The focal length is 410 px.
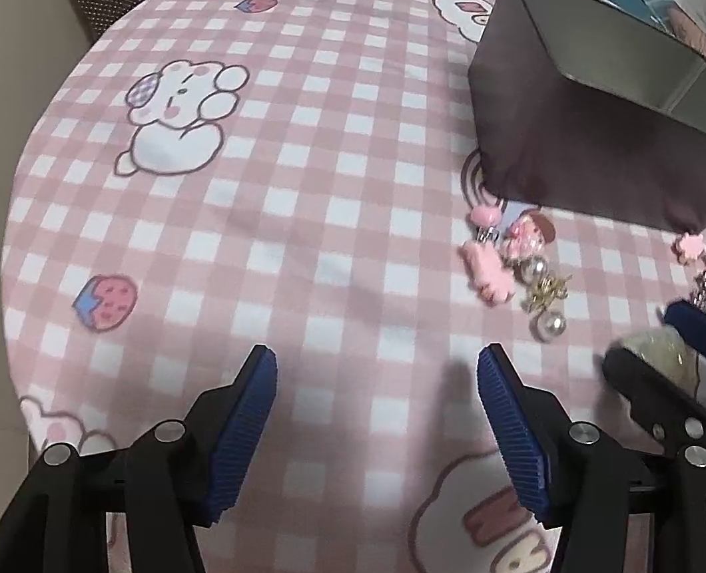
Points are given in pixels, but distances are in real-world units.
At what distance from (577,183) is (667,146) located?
0.04 metres

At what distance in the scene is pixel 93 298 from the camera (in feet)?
0.43

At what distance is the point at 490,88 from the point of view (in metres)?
0.17

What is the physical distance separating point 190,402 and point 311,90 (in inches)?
5.87

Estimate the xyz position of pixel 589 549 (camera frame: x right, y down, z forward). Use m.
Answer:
(0.035, 0.042, 0.047)

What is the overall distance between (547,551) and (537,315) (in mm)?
91

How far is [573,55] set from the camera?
185 millimetres

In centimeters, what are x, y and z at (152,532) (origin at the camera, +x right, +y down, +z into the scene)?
(-3.3, 4.1, 5.3)

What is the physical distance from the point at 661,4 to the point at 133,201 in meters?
1.82

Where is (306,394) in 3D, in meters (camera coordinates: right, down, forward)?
(-0.015, 0.035, 0.129)

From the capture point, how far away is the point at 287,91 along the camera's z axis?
18.2 cm

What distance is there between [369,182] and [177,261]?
82 millimetres

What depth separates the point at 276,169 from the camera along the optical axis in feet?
0.53

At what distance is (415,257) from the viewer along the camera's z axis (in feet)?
0.50

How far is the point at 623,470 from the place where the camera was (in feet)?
0.20

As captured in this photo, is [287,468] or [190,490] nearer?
[190,490]

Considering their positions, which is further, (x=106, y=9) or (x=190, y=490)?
(x=106, y=9)

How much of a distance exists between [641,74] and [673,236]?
10.5 cm

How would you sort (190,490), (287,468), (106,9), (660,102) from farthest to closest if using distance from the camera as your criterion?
(106,9)
(660,102)
(287,468)
(190,490)

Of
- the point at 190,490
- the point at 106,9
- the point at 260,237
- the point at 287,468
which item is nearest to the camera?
the point at 190,490

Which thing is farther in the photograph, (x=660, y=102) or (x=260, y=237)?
(x=660, y=102)

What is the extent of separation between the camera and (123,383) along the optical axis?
0.400ft

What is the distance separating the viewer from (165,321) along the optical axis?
0.13 m
